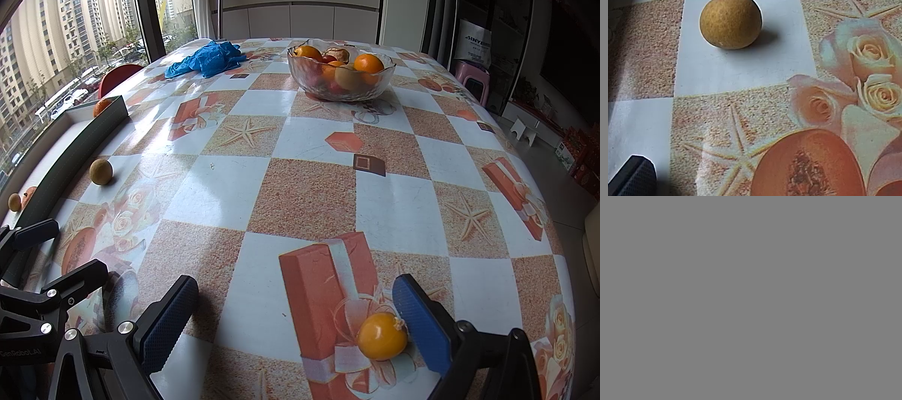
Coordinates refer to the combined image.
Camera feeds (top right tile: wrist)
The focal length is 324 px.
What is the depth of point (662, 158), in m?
0.115
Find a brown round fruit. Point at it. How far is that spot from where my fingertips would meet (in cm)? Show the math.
Where the fingertips would meet: at (788, 151), depth ≈ 13.1 cm
Brown round fruit: at (731, 21), depth ≈ 13.3 cm
Forward = object depth − fingertip depth = 13.3 − 13.1 = 0.2 cm
Right of the fingertips ≈ -2.4 cm
Down from the fingertips ≈ -5.4 cm
Straight-line distance = √(forward² + right² + down²) = √(0.2² + (-2.4)² + (-5.4)²) = 5.9 cm
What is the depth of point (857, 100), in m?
0.131
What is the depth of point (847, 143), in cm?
11.9
